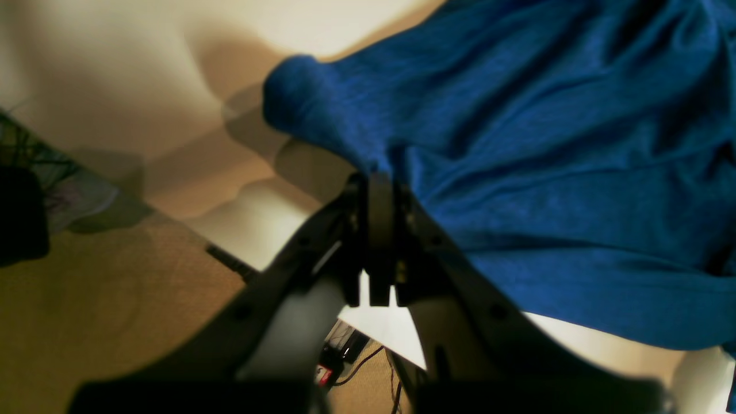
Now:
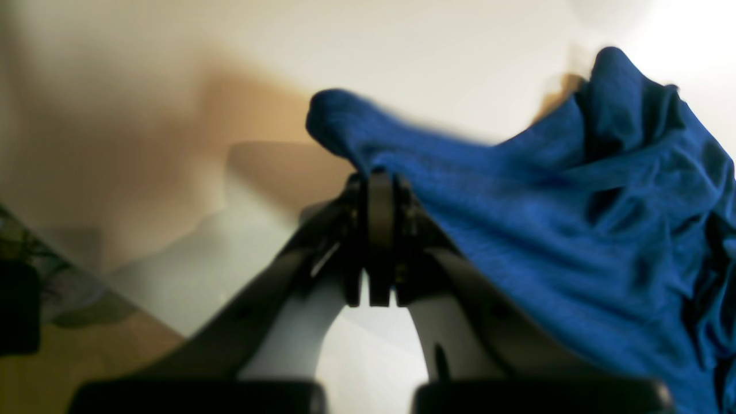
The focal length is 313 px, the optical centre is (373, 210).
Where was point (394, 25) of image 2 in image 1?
out of view
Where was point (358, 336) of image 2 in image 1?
hidden
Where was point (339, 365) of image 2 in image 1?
hidden
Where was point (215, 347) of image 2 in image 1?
on the gripper
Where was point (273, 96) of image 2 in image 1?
out of view
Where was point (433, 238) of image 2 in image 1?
on the gripper
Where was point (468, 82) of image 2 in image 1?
out of view
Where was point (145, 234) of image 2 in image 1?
[69, 62]
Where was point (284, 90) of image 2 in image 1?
out of view
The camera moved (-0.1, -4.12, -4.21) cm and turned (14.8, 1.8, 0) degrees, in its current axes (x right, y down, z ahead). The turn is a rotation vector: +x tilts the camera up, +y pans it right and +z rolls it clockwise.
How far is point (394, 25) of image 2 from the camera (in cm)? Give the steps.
Match in image 1: out of view, so can't triangulate
Depth ≈ 22.8 cm
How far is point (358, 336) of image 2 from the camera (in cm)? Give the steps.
Match in image 1: hidden, so can't triangulate
Depth ≈ 19.5 cm
